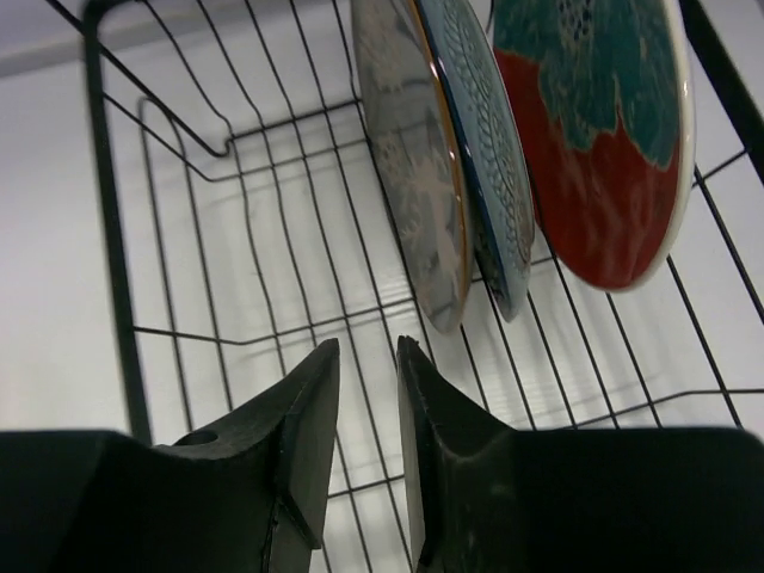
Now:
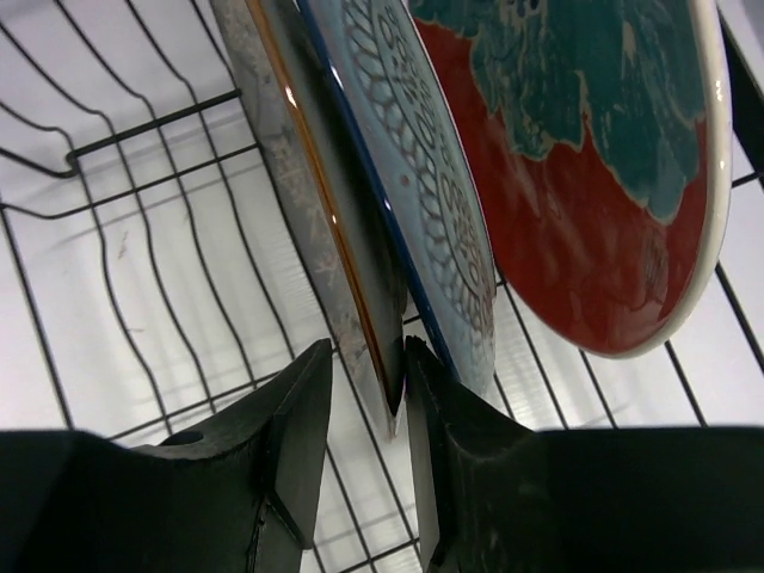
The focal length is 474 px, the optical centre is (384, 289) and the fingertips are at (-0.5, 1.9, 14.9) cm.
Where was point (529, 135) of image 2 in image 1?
[579, 131]
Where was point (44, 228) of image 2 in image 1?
[205, 190]
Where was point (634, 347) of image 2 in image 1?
[640, 275]
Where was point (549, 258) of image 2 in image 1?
[591, 229]
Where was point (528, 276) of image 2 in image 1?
[574, 249]
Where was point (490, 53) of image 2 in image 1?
[553, 71]
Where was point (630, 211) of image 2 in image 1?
[646, 171]
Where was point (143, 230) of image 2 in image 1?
[276, 198]
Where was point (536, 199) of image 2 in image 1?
[583, 184]
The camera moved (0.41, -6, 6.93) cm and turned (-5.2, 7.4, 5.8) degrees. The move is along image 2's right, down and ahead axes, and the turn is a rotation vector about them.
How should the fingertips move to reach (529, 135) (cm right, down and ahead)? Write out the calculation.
Same point in image 1: (579, 131)
Lens distortion: small
With the camera's turn undone = (579, 131) rotated by (5.2, -7.4, -5.8) degrees = (498, 73)
Disparity in y = 73 - 135 = -62 px
Pixels from centre = 73 - 289 = -216 px
Depth = (focal length × move down - pixels from centre × move ahead) / disparity = (474 × (-6) - (-216) × 6.93) / (-62) = (-2844 - (-1496.88)) / (-62) = -1347.12 / (-62) = 21.7 cm
Right of the camera = (x - centre x) × depth / focal length = (529 - 384) × 21.7 / 474 = 6.6 cm
Down from the camera = (y - centre y) × depth / focal length = (135 - 289) × 21.7 / 474 = -7.1 cm
From the fingertips = (right, down, depth) - fingertips = (6.6, -7.1, 21.7) - (-0.5, 1.9, 14.9) = (7.1, -9.0, 6.8) cm
Between the fingers? no
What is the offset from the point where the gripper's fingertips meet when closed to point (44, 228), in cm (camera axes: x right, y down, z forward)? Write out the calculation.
Same point in image 1: (205, 190)
Lens distortion: small
With the camera's turn undone = (205, 190) rotated by (5.2, -7.4, -5.8) degrees = (114, 160)
Disparity in x = 114 - 44 = 70 px
Pixels from centre = 114 - 384 = -270 px
Depth = (focal length × move right - pixels from centre × move ahead) / disparity = (474 × 0.41 - (-270) × 6.93) / 70 = (194.34 - (-1871.1)) / 70 = 2065.44 / 70 = 29.5 cm
Right of the camera ≈ -21.5 cm
Down from the camera ≈ -3.9 cm
From the fingertips = (right, down, depth) - fingertips = (-21.5, -3.9, 29.5) - (-0.5, 1.9, 14.9) = (-21.0, -5.8, 14.6) cm
Between the fingers? no
